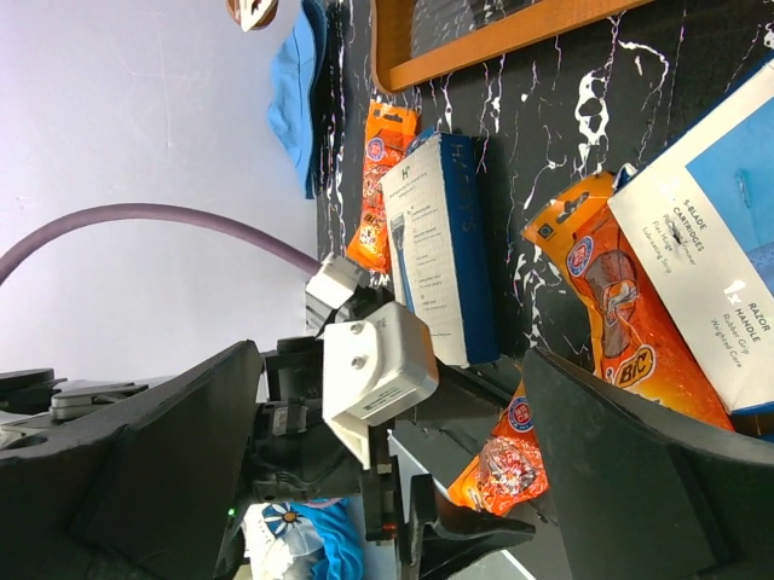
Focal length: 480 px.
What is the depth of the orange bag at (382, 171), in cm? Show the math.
Actual size: about 17.8 cm
Edges: (364, 266), (395, 106)
Size in pixels = sqrt((395 - 364)^2 + (266 - 106)^2) = 163 px
Depth = focal length * actual size / size in pixels = 480 * 17.8 / 163 = 52.4 cm
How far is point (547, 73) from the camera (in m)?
0.32
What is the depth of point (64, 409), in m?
0.26
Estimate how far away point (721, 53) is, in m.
0.22
